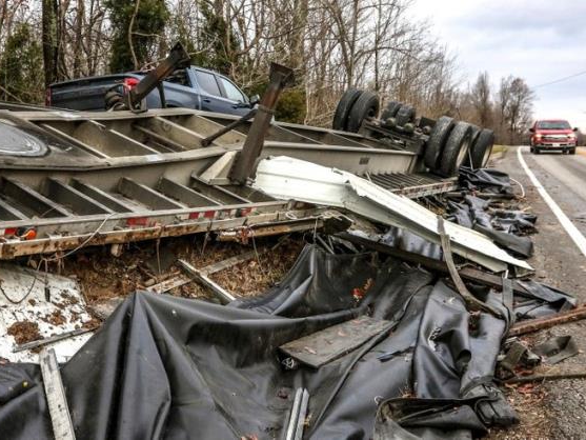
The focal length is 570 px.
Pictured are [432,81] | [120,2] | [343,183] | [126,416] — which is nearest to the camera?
[126,416]

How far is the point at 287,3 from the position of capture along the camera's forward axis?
770 inches

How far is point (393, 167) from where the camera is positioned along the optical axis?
9.36 metres

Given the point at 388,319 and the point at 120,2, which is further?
the point at 120,2

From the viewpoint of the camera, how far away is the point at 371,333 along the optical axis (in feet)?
13.0

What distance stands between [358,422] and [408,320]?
1.41m

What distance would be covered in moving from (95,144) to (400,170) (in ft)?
18.1

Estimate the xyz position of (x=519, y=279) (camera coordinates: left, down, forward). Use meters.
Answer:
(-2.25, 0.59, 5.68)

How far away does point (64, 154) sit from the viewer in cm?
452

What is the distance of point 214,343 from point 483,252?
319 centimetres

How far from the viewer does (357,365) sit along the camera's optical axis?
11.3ft

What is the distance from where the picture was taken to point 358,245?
561cm

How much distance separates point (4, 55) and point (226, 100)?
7.49 meters

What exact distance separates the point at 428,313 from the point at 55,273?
261cm

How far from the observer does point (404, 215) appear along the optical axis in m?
4.97

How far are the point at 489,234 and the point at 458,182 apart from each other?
399 centimetres

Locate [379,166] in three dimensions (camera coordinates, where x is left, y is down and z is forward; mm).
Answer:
(-1333, -821, 8832)

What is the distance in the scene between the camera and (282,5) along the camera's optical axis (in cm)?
1959

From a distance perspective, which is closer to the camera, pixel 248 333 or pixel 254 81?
pixel 248 333

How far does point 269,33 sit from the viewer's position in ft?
63.0

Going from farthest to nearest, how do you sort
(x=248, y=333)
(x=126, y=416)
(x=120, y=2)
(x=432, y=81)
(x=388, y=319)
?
(x=432, y=81)
(x=120, y=2)
(x=388, y=319)
(x=248, y=333)
(x=126, y=416)

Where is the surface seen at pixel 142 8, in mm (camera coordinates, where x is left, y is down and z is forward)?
(4307, -6039, 16348)
